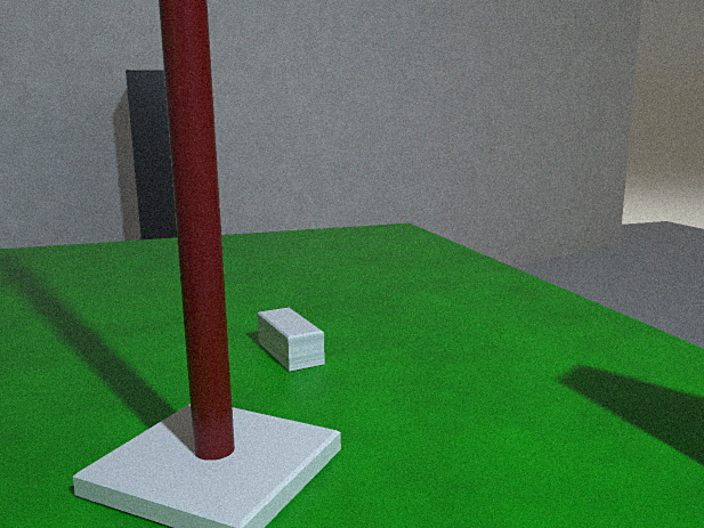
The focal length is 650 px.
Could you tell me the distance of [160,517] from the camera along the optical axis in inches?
12.57

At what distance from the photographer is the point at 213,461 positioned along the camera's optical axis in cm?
35.1

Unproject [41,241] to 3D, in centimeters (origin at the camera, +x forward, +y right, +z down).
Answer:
(252.5, -119.8, -8.7)

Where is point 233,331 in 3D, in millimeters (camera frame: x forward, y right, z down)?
(605, -111, 63)

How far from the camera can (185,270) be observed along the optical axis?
0.33 m

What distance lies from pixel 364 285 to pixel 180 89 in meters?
0.47

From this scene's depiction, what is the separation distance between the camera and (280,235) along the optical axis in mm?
1068

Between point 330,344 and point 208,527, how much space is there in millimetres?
270

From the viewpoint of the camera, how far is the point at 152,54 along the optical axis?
264.5 cm

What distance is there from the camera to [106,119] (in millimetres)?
2586

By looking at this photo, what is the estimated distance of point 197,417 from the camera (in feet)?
1.14

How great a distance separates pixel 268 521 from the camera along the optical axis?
12.54 inches

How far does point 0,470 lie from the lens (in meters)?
0.37

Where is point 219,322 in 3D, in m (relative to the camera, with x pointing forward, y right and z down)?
(0.339, -0.069, 0.030)
